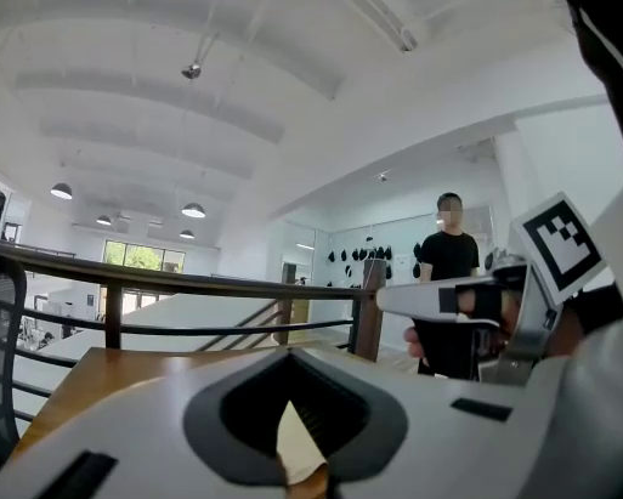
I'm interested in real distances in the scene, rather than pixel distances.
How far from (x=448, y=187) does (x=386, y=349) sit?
9.564ft

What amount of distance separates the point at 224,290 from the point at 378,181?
11.925 feet

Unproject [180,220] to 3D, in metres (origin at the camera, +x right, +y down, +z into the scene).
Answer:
(-3.959, -0.953, 4.694)

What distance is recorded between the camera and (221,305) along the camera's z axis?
6.686ft

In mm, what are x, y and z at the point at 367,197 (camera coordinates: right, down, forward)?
(1216, -1128, 3883)

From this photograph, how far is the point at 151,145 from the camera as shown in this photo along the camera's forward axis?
2.670 m

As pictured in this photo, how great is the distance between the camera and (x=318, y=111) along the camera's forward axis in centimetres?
245.6

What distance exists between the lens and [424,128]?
126.2cm

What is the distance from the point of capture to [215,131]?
9.285ft

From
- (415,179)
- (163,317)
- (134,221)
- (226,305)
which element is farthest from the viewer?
(134,221)

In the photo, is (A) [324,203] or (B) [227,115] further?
(A) [324,203]

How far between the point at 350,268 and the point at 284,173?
243.9 cm

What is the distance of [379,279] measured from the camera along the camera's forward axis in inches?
57.85

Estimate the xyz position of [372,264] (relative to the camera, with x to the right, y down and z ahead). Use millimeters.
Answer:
(518, 120, 1538)

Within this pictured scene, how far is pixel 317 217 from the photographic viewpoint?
177.34 inches

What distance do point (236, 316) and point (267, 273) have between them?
1.343 m

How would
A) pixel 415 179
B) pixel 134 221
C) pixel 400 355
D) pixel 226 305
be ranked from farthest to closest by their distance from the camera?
pixel 134 221, pixel 415 179, pixel 400 355, pixel 226 305

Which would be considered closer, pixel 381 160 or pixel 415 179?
pixel 381 160

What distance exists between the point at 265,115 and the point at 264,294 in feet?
10.528

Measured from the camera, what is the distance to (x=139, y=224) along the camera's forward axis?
398.2 cm

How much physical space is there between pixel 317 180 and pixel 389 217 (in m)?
1.930

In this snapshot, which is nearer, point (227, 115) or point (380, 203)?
point (227, 115)

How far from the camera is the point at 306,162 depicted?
2495 mm
